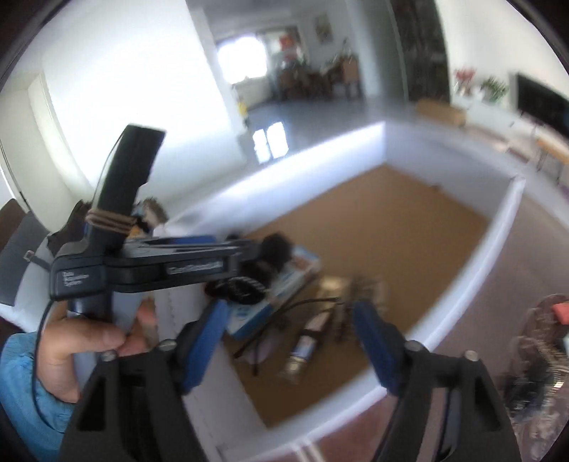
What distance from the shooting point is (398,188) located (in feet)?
1.158

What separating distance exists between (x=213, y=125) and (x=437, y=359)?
202.2cm

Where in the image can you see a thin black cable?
(307, 301)

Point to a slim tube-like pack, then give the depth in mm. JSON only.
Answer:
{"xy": [302, 352], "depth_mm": 196}

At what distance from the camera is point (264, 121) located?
319.5cm

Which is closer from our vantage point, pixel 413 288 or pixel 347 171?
pixel 413 288

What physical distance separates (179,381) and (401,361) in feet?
0.277

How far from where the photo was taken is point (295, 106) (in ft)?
11.863

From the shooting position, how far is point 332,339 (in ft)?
0.686

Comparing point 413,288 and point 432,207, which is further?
point 432,207

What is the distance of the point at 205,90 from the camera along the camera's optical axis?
1.379 m

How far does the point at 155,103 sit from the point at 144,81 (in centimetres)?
22.8

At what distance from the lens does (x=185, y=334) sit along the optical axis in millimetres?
84

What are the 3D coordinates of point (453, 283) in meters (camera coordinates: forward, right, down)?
(0.205, 0.199, 0.047)

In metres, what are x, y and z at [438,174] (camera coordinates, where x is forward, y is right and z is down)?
(0.314, 0.272, -0.127)

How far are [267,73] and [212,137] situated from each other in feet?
10.991

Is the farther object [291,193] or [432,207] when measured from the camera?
[291,193]

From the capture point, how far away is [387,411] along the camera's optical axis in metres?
0.138

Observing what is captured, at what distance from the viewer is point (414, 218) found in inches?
11.57
